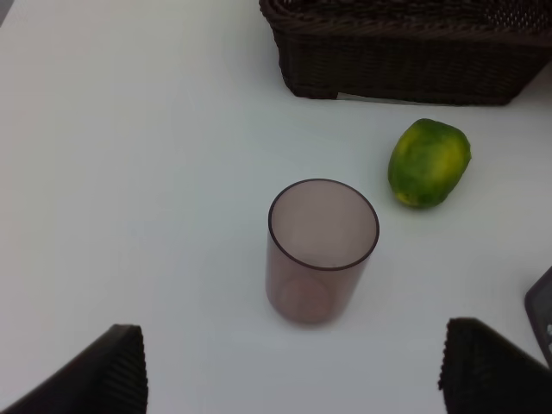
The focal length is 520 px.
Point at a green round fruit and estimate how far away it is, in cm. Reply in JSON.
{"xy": [429, 163], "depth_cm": 42.8}
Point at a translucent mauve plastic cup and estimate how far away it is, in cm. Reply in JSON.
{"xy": [321, 250], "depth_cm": 38.6}
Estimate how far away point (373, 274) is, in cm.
42.4
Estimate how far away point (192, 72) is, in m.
0.547
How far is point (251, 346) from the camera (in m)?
0.381
